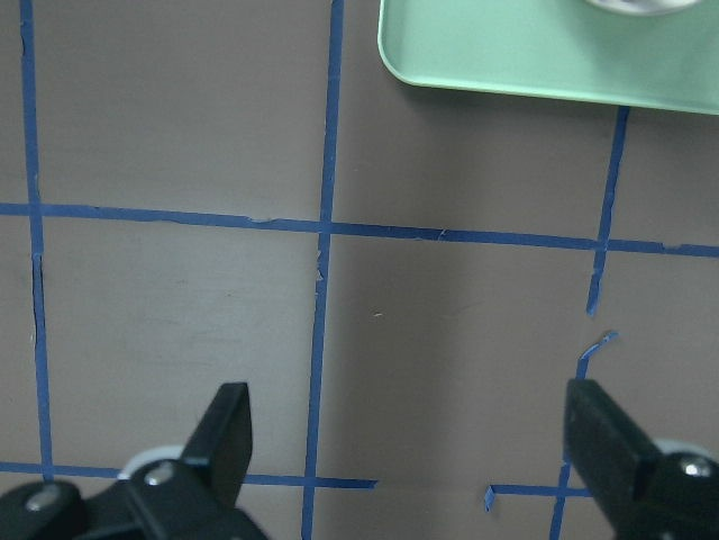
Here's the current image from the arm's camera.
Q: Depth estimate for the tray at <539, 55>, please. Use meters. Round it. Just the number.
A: 0.42
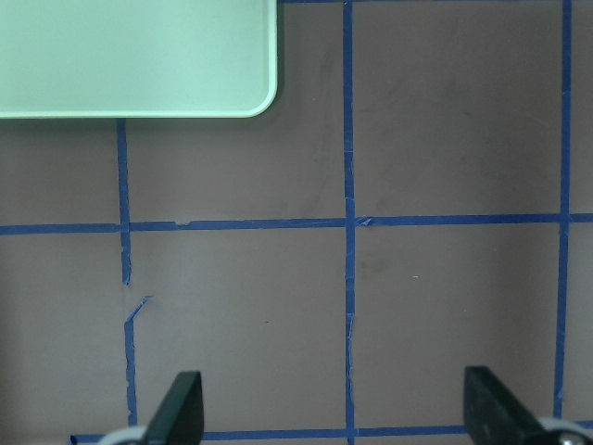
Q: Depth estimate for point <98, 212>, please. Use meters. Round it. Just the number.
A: 0.46
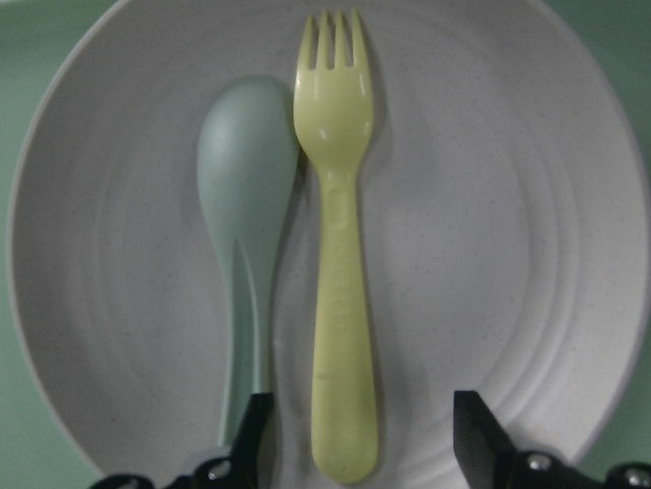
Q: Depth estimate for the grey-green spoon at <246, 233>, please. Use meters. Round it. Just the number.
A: 0.16
